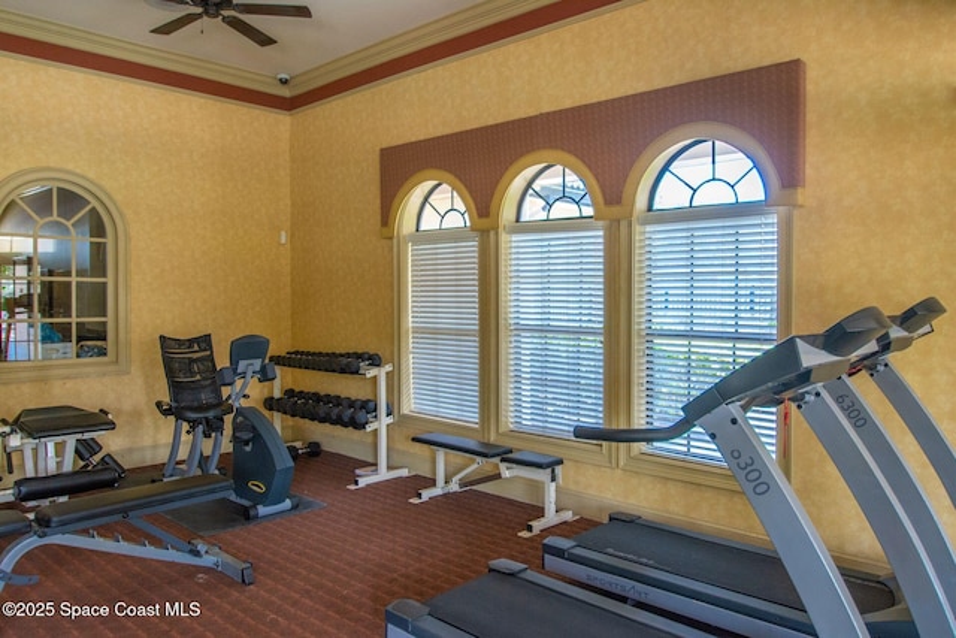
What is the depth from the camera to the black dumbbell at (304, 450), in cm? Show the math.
Opposite edges: (288, 451), (322, 447)
Physical size parallel to the image plane: about 32.8 cm
Size in the image = sqrt((322 - 288)^2 + (451 - 447)^2) = 34 px
Focal length: about 690 px
Distance = focal length * physical size / size in the image = 690 * 32.8 / 34 = 665.6 cm
